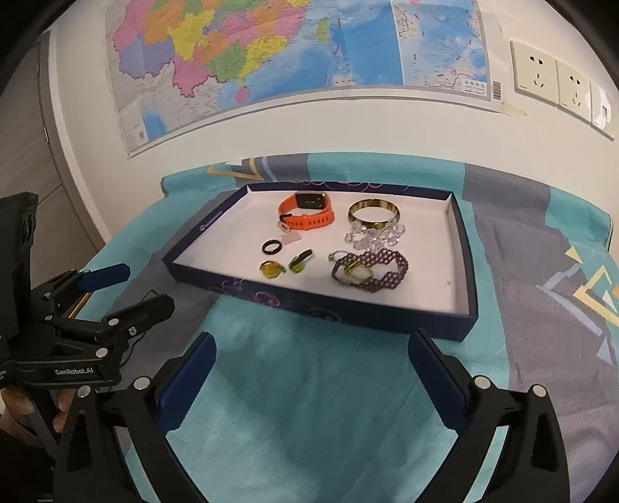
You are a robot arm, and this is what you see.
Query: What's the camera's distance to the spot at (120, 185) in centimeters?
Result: 66.6
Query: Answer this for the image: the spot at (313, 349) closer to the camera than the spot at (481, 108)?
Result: yep
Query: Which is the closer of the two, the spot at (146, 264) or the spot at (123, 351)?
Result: spot at (123, 351)
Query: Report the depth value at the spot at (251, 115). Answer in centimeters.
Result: 36.2
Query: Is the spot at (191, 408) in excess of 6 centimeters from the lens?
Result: yep
